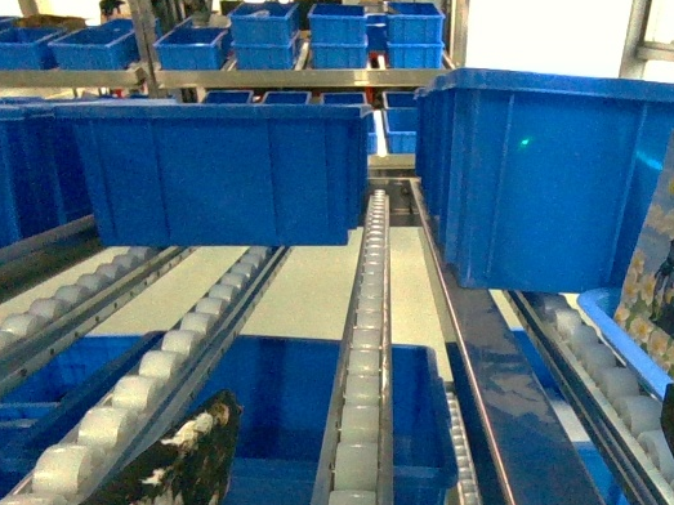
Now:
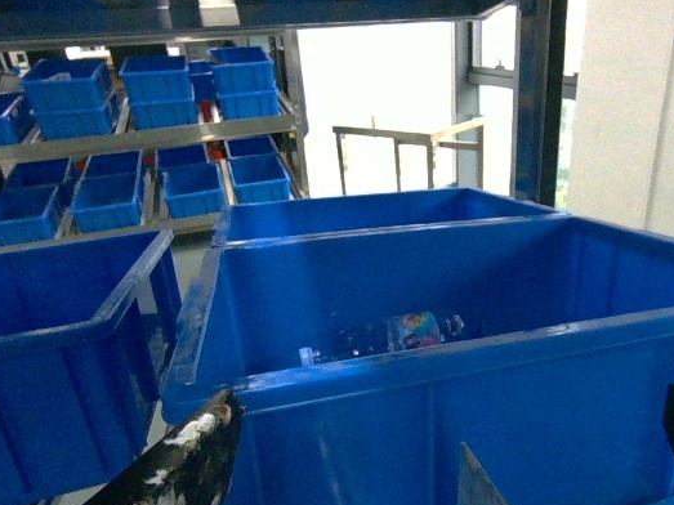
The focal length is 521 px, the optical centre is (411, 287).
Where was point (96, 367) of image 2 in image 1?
[342, 145]
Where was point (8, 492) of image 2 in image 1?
[264, 231]
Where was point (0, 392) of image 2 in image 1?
[278, 148]
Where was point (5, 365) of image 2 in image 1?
[286, 127]
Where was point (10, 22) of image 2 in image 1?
out of view
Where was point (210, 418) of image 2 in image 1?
on the gripper
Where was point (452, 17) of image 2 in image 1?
out of view
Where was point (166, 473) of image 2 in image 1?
on the gripper
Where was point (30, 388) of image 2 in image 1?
[297, 150]
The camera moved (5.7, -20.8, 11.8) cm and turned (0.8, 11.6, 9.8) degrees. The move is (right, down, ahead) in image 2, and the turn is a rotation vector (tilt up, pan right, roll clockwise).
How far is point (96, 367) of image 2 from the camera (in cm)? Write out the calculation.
In image 1: (342, 145)
Lens distortion: small
Without the rotation = (342, 145) rotated by (-0.8, -11.6, -9.8) degrees = (207, 169)
Disparity in y = 169 - 367 = -198 px
Pixels from centre = 169 - 287 = -118 px
Depth = (focal length * move down - pixels from centre * move ahead) / disparity = (521 * (-20.8) - (-118) * 11.8) / (-198) = (-10836.8 - (-1392.4)) / (-198) = -9444.4 / (-198) = 47.7 cm
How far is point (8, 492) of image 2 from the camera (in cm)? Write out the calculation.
In image 1: (264, 231)
Lens distortion: small
Without the rotation = (264, 231) rotated by (-0.8, -11.6, -9.8) degrees = (134, 271)
Disparity in y = 271 - 492 = -221 px
Pixels from centre = 271 - 287 = -16 px
Depth = (focal length * move down - pixels from centre * move ahead) / disparity = (521 * (-20.8) - (-16) * 11.8) / (-221) = (-10836.8 - (-188.8)) / (-221) = -10648 / (-221) = 48.2 cm
